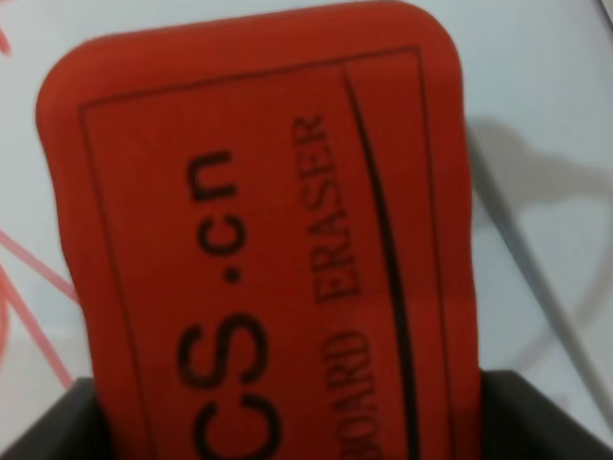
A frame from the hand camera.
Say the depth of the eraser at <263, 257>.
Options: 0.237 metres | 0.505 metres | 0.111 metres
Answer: 0.111 metres
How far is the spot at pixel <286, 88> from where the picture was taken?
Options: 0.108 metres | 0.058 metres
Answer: 0.108 metres
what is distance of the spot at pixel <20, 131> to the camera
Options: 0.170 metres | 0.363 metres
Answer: 0.170 metres
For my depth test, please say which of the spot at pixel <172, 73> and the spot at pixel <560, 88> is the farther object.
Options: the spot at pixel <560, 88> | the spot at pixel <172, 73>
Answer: the spot at pixel <560, 88>
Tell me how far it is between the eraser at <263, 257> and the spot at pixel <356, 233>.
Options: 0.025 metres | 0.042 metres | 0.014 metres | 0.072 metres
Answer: 0.014 metres
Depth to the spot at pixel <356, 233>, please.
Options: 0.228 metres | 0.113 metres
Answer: 0.113 metres
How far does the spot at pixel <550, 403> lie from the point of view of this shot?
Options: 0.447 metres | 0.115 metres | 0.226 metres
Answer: 0.115 metres
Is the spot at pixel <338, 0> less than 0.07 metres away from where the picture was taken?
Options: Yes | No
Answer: No
